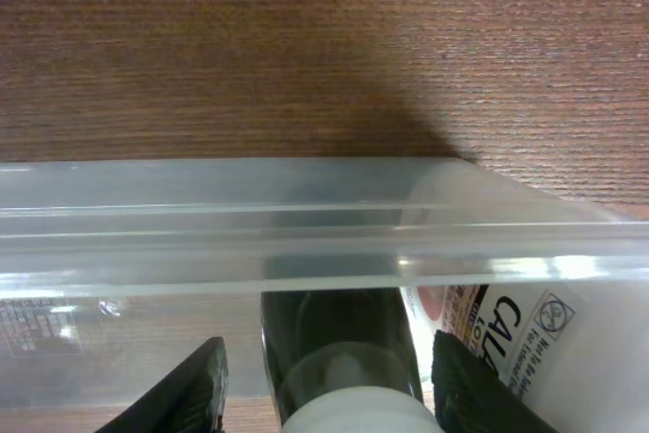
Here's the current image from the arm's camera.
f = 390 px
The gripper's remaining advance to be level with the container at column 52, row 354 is 5.5 centimeters.
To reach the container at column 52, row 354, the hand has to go left.
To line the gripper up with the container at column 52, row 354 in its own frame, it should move 11.4 centimeters left and 5.4 centimeters down.
